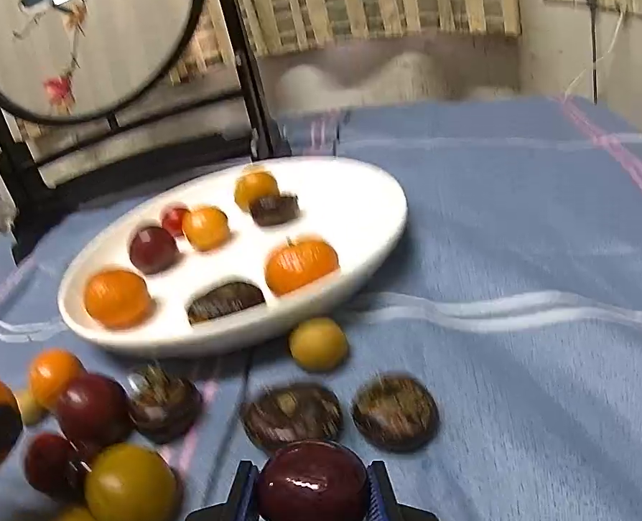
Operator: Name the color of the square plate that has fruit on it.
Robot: The plate is white, but it is round or oval rather than square.
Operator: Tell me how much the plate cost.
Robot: I can't tell the plate's price from the photo.
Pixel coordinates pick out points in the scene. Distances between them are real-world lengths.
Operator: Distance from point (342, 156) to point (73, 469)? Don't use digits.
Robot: Forty-one centimetres.
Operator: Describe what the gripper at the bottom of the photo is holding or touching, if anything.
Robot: The gripper has a shiny, dark reddish-brown, rounded fruit-like item between its jaws.
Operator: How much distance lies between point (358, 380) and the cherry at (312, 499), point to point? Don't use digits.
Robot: Eleven centimetres.
